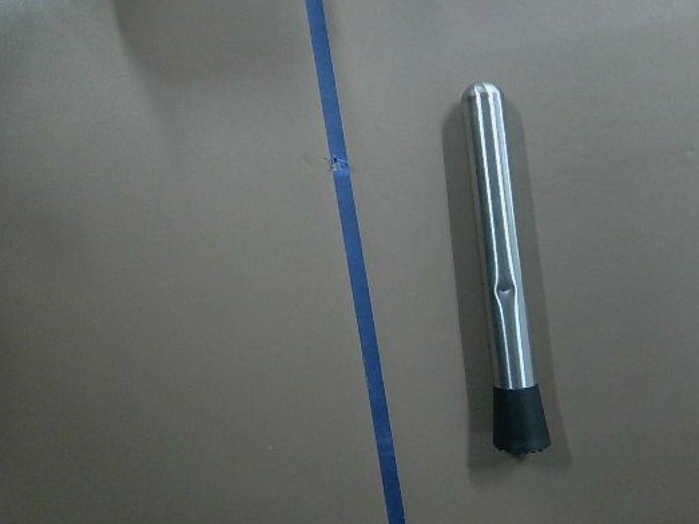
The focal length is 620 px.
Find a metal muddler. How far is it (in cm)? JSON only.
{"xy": [520, 432], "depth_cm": 34.3}
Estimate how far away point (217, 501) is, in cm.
36.7
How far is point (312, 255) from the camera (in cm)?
36.6
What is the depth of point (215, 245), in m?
0.365
